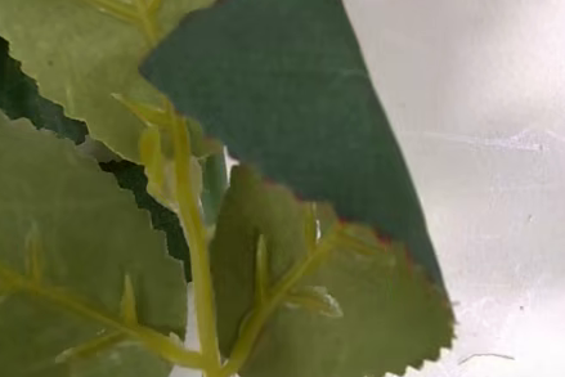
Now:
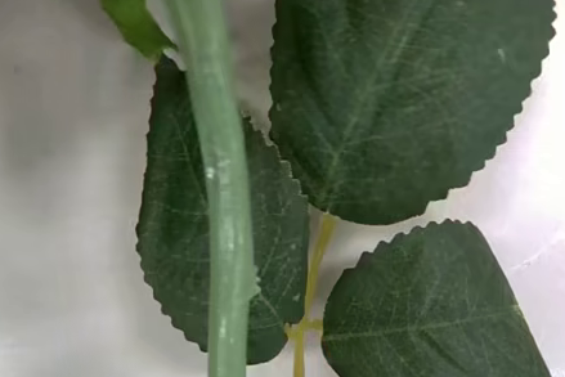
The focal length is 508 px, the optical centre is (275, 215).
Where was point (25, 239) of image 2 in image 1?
out of view
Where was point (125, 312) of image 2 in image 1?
out of view
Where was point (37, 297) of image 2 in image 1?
out of view
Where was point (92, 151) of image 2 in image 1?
out of view
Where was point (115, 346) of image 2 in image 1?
out of view
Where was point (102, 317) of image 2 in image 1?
out of view
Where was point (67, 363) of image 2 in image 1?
out of view
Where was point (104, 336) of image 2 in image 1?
out of view
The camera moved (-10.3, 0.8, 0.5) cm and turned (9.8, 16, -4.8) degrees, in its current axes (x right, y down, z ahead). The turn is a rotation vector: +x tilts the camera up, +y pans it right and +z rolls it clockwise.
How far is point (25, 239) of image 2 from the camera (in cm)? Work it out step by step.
In image 1: out of view, so can't triangulate
Estimated depth ~ 9.3 cm
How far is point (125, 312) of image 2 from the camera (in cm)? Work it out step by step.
In image 1: out of view, so can't triangulate
Estimated depth ~ 9.6 cm
